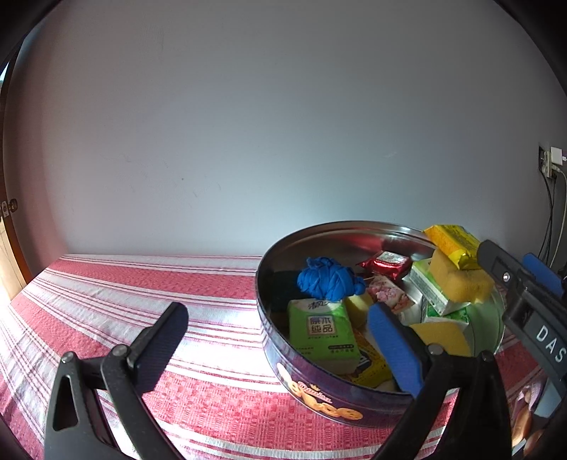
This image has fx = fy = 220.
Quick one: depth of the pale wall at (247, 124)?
roughly 10.4 inches

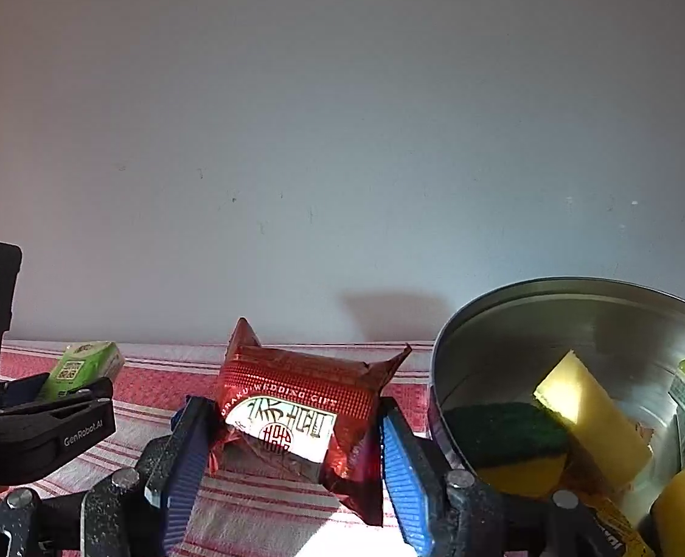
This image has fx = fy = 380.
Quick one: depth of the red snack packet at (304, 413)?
roughly 4.0 inches

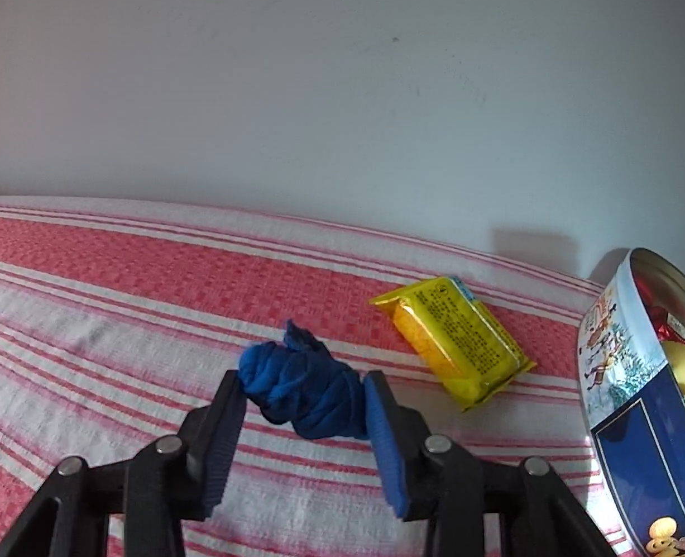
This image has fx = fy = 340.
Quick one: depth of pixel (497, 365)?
roughly 6.2 inches

